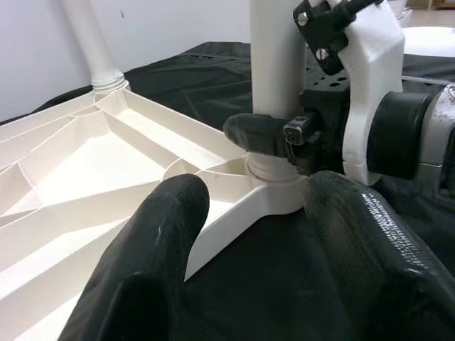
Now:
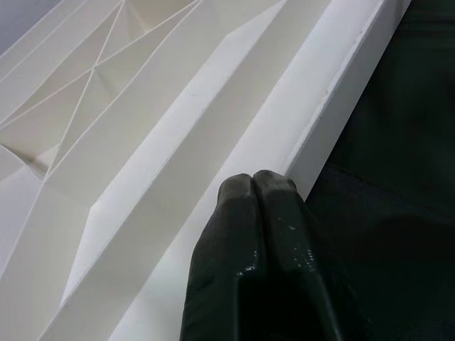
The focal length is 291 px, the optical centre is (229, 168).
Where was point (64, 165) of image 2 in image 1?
out of view
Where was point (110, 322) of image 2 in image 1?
out of view
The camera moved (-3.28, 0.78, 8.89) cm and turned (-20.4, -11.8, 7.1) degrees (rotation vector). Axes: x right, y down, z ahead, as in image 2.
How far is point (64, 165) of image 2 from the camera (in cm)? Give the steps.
Match in image 1: out of view, so can't triangulate
Estimated depth: about 14.5 cm
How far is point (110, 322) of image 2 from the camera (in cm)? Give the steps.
Match in image 1: out of view, so can't triangulate
Estimated depth: about 10.5 cm
